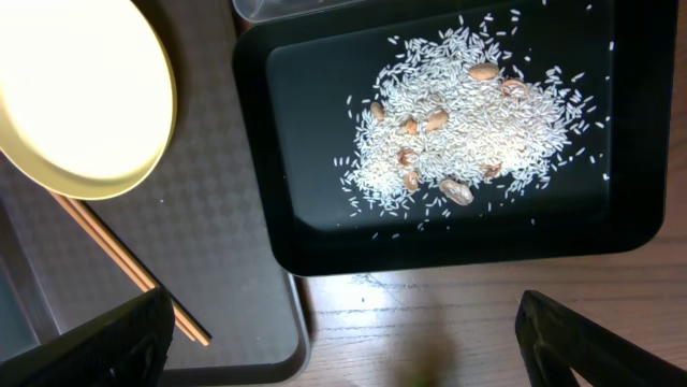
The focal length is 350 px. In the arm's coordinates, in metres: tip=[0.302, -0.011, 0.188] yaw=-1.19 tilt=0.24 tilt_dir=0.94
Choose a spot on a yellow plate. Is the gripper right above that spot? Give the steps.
Yellow plate: at (89, 91)
Going straight down, the gripper lands at: (372, 180)
Offset right in the picture ~ -0.246 m
Offset up in the picture ~ 0.071 m
Picture right, in the arm's axes = (cos(yaw), sin(yaw)) = (cos(-1.19), sin(-1.19)) = (0.372, -0.928)
Picture up, in the arm's axes = (-sin(yaw), cos(yaw)) = (0.928, 0.372)
Move = offset right * picture right + offset up * picture up = -0.246 * (0.372, -0.928) + 0.071 * (0.928, 0.372) = (-0.026, 0.255) m
Target = tip + move = (0.302, -0.011) + (-0.026, 0.255) = (0.276, 0.244) m
Length of the move = sqrt((-0.026)**2 + 0.255**2) = 0.256 m
Lined up (within 0.02 m)? 0.256 >= 0.02, so no
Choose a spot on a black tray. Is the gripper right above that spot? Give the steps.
Black tray: at (311, 58)
Going straight down, the gripper lands at: (372, 180)
Offset right in the picture ~ -0.049 m
Offset up in the picture ~ 0.094 m
Picture right, in the arm's axes = (cos(yaw), sin(yaw)) = (cos(-1.19), sin(-1.19)) = (0.372, -0.928)
Picture up, in the arm's axes = (-sin(yaw), cos(yaw)) = (0.928, 0.372)
Move = offset right * picture right + offset up * picture up = -0.049 * (0.372, -0.928) + 0.094 * (0.928, 0.372) = (0.069, 0.080) m
Target = tip + move = (0.302, -0.011) + (0.069, 0.080) = (0.371, 0.069) m
Length of the move = sqrt(0.069**2 + 0.080**2) = 0.106 m
Lined up (within 0.02 m)? 0.106 >= 0.02, so no
